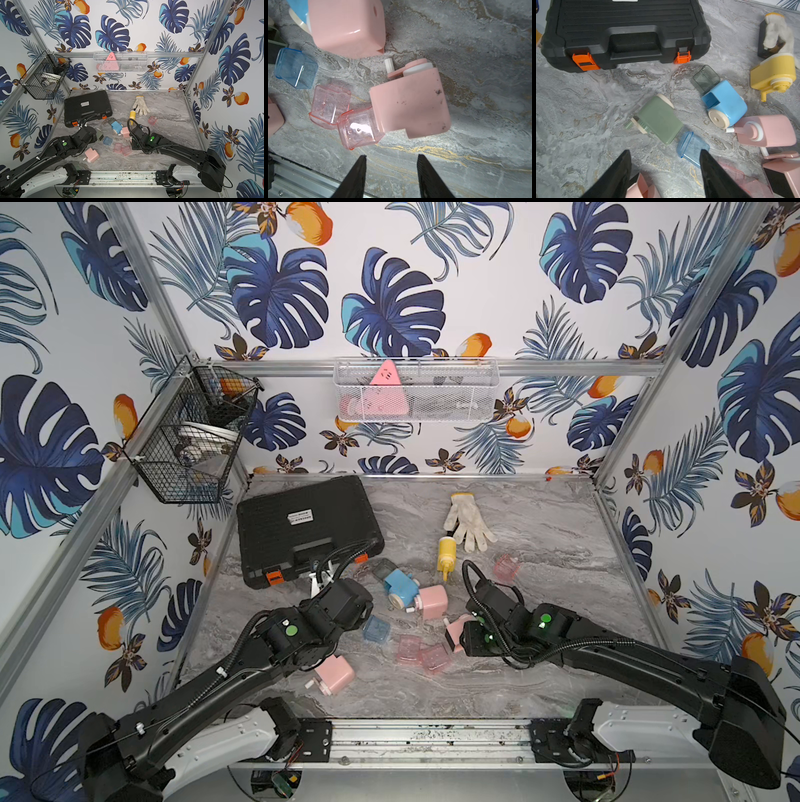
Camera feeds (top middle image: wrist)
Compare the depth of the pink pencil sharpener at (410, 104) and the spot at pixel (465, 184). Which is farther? spot at pixel (465, 184)
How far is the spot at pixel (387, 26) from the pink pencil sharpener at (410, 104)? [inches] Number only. 4.7
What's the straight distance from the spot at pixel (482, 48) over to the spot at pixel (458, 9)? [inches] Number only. 2.1
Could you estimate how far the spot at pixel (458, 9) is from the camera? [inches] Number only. 6.0
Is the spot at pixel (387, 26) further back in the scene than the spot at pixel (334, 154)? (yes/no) No.
